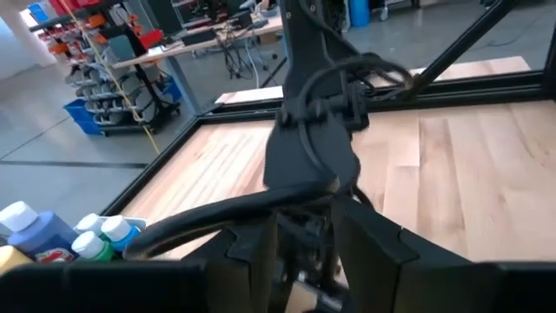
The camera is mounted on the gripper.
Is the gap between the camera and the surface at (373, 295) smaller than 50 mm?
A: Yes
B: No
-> B
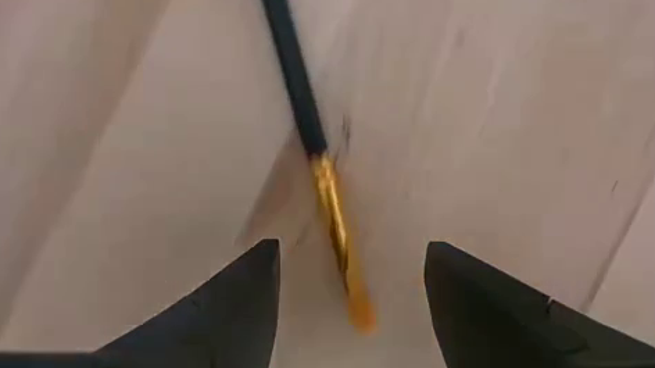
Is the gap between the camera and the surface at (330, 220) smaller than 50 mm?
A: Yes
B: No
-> B
